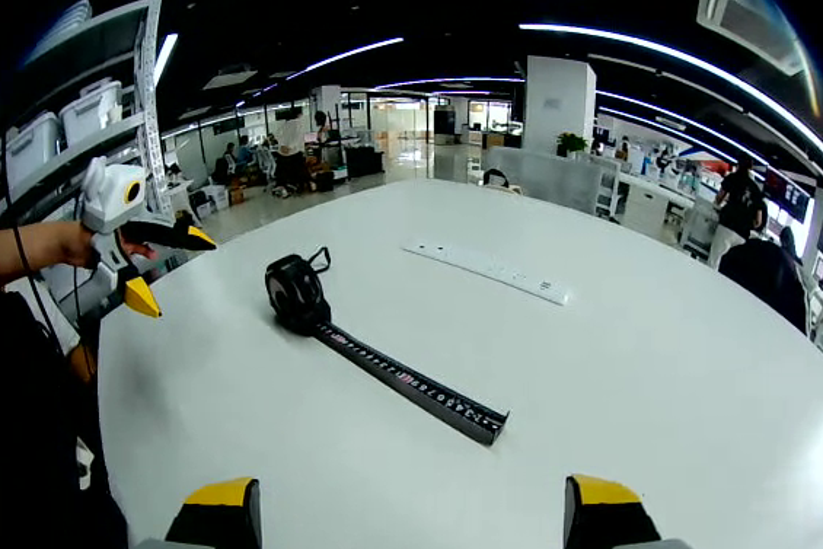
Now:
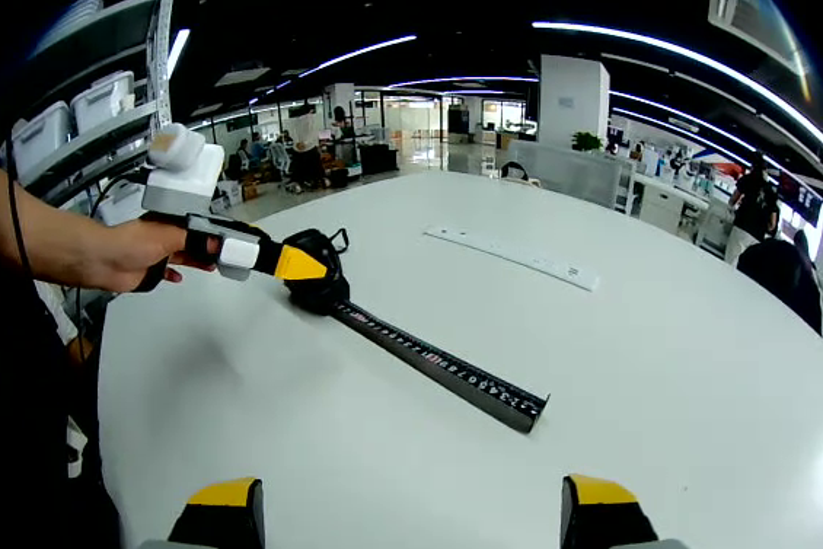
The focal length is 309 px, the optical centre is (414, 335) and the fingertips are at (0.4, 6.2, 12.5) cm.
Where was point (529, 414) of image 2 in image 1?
[490, 429]
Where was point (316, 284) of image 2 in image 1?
[300, 308]
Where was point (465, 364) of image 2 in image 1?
[434, 383]
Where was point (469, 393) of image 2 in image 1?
[438, 410]
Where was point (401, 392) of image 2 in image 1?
[376, 409]
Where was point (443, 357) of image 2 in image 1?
[415, 377]
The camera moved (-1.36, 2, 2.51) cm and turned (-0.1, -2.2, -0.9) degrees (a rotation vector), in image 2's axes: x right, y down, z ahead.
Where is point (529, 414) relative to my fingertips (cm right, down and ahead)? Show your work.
In image 1: (490, 429)
Lens distortion: too large to triangulate
Estimated depth ~ 20.9 cm
Right of the camera ~ 8.4 cm
Down from the camera ~ 5.8 cm
From the fingertips = (right, down, depth) - fingertips = (8.4, 5.8, 20.9) - (0.4, 6.2, 12.5) = (8.0, -0.4, 8.4) cm
Would the fingertips close on that exact spot? no
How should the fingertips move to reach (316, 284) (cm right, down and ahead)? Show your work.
In image 1: (300, 308)
Lens distortion: small
Corrected for the turn = (300, 308) rotated by (0.1, 2.2, 0.9) degrees = (314, 306)
Parallax in y = 306 - 284 = 22 px
Pixels from centre = 306 - 335 = -29 px
Depth = (focal length * move down - pixels from centre * move ahead) / parallax = (309 * 2 - (-29) * 2.51) / 22 = (618 - (-72.79)) / 22 = 690.79 / 22 = 31.4 cm
Right of the camera ~ -10.4 cm
Down from the camera ~ -5.4 cm
From the fingertips = (right, down, depth) - fingertips = (-10.4, -5.4, 31.4) - (0.4, 6.2, 12.5) = (-10.8, -11.6, 18.9) cm
Would the fingertips close on that exact spot? no
